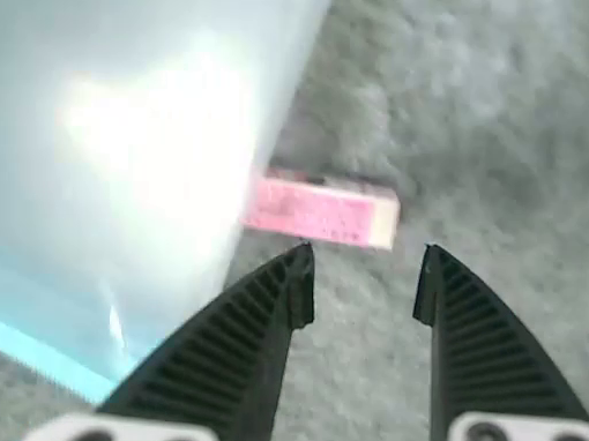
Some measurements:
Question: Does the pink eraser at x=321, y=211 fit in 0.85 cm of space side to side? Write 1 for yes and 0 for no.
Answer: 0

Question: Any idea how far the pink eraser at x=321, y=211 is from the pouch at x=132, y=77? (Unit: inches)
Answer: My estimate is 2.8 in.

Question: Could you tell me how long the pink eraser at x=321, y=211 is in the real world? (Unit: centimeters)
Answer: It's 4.7 cm long.

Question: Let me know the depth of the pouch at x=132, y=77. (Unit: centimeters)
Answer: 15.9 cm, roughly.

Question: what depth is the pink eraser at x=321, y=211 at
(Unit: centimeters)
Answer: 16.0 cm or so.

